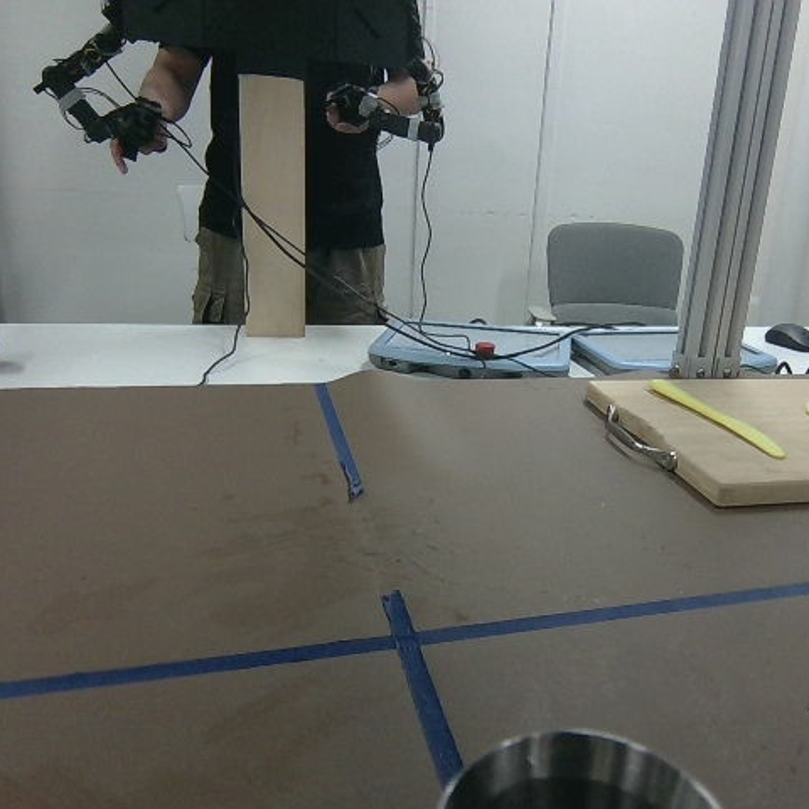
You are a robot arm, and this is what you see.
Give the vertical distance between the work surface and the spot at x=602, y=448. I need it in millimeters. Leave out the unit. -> 0
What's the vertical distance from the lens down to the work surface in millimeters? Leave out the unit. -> 219
